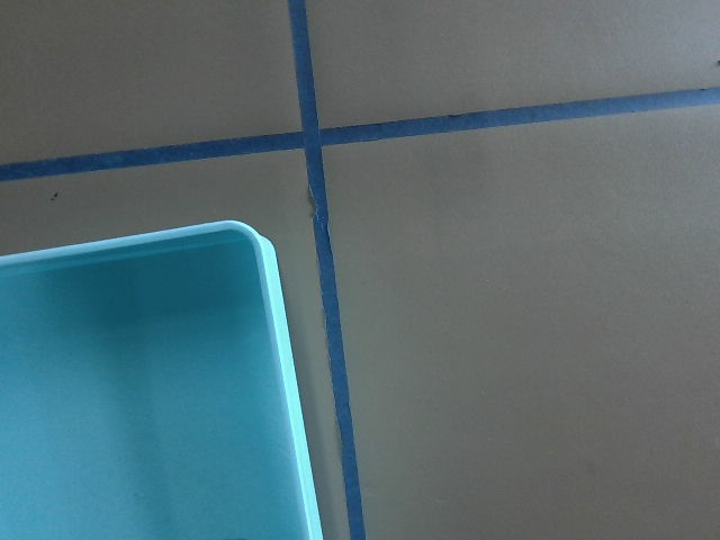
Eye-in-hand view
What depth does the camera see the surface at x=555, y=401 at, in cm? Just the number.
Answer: 34.8
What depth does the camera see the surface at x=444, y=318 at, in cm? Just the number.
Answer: 33.9
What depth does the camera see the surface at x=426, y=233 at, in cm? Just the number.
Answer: 33.3
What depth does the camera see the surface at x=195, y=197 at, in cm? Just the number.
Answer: 32.4
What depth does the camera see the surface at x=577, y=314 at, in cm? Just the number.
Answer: 34.2
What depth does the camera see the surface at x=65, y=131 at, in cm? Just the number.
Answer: 31.7
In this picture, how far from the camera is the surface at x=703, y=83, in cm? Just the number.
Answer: 33.1
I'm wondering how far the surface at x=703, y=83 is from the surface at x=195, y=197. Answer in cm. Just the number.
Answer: 33.1
